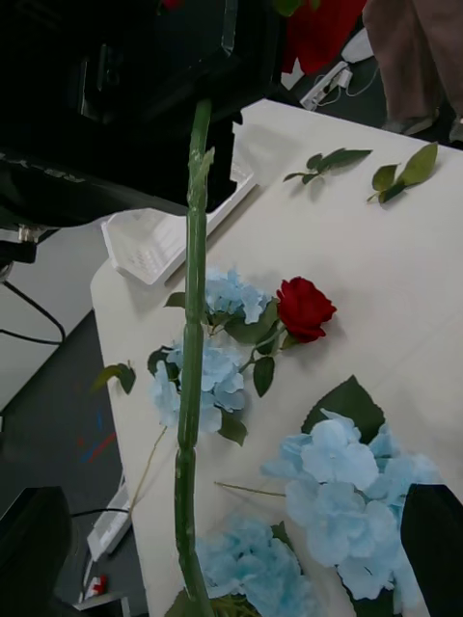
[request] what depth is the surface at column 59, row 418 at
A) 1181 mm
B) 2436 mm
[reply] B) 2436 mm
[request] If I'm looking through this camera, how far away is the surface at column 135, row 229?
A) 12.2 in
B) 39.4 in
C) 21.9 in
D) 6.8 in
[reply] B) 39.4 in
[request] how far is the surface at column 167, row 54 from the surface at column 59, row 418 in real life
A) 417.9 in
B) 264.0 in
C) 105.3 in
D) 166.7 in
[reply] C) 105.3 in
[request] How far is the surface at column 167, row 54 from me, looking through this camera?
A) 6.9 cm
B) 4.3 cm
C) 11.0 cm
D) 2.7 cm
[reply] C) 11.0 cm
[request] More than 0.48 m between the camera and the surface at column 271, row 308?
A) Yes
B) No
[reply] A) Yes
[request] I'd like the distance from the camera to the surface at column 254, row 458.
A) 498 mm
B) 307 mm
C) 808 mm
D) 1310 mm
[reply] A) 498 mm
